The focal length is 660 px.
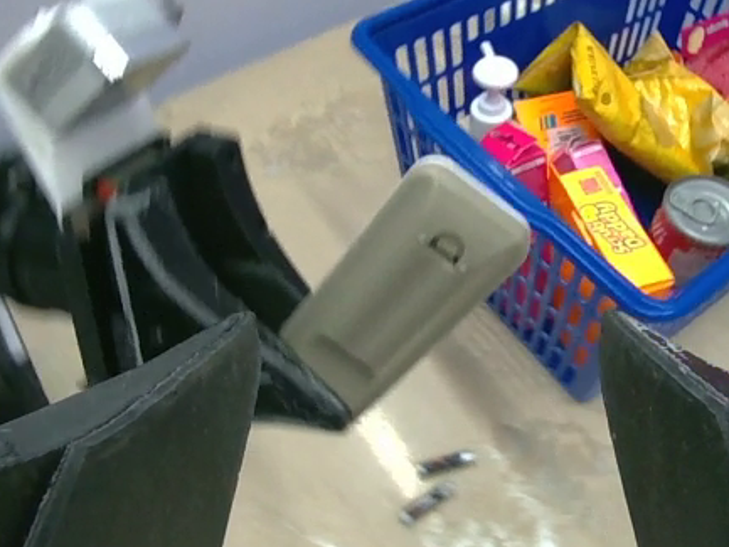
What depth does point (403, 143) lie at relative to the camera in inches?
20.06

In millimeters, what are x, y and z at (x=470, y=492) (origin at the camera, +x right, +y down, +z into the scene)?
(76, 156, 473)

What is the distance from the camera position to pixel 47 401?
0.540 m

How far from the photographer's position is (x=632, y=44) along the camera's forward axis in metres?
0.623

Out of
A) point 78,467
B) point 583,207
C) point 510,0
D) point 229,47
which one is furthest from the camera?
point 229,47

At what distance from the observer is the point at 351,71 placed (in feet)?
2.397

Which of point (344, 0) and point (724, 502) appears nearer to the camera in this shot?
point (724, 502)

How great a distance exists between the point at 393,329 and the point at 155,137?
0.120 metres

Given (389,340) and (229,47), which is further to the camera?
(229,47)

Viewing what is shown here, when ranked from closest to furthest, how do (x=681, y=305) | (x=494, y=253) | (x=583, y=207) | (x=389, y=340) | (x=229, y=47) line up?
1. (x=494, y=253)
2. (x=389, y=340)
3. (x=681, y=305)
4. (x=583, y=207)
5. (x=229, y=47)

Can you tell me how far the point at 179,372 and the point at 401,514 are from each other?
0.392 metres

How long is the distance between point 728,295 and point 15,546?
1.930ft

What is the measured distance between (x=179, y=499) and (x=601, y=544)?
41.7 centimetres

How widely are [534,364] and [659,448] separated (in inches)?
16.92

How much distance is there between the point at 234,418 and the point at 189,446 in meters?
0.023

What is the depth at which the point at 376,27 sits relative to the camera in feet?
1.460

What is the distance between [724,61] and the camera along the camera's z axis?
0.543 m

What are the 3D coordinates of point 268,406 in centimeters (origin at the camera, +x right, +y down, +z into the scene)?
(-3.8, 5.3, 27.2)

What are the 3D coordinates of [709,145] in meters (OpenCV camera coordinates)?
(0.284, -0.105, 0.514)

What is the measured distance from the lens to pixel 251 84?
0.727 meters

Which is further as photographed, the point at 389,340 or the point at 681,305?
the point at 681,305

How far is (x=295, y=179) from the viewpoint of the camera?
25.50 inches

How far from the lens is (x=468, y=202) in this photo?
0.210 metres
